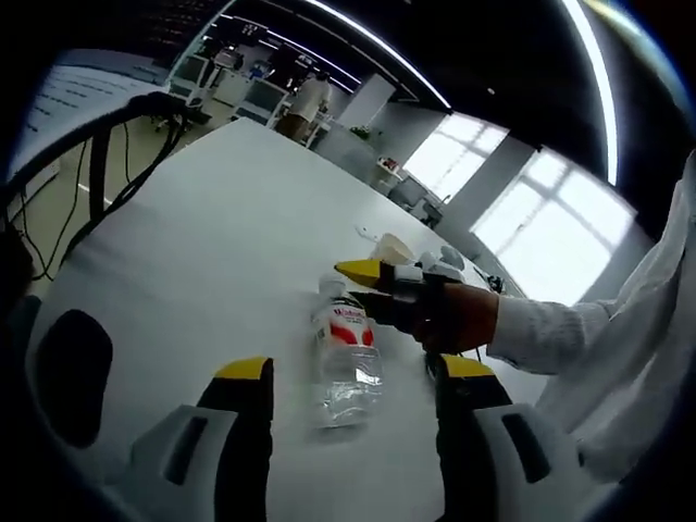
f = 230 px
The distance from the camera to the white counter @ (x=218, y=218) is 27.2 cm.
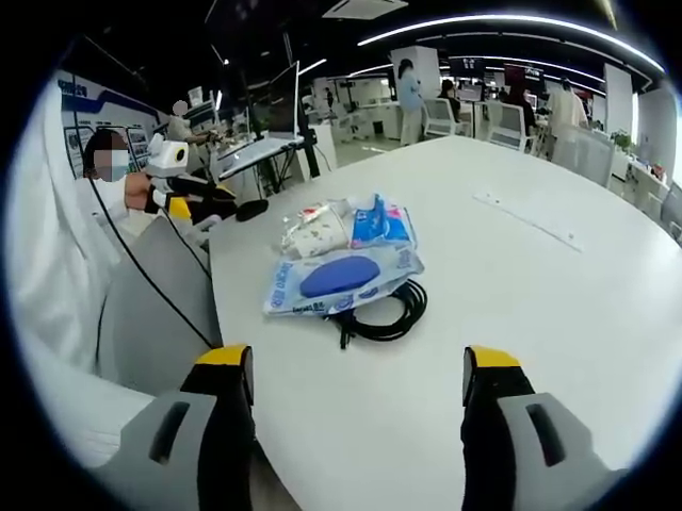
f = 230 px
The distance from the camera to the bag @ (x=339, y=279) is 28.8 cm.
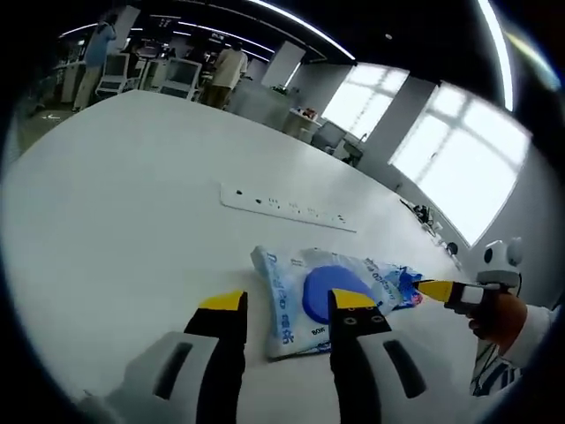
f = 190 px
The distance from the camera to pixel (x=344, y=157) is 289.4 cm.
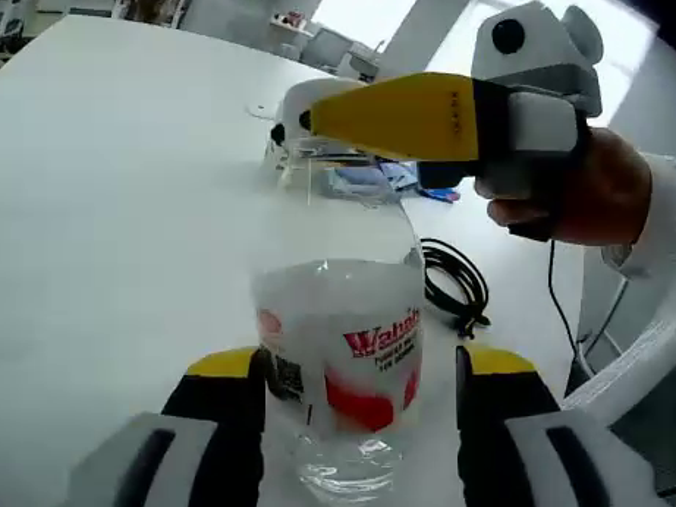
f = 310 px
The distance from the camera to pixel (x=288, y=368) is 9.5 cm.
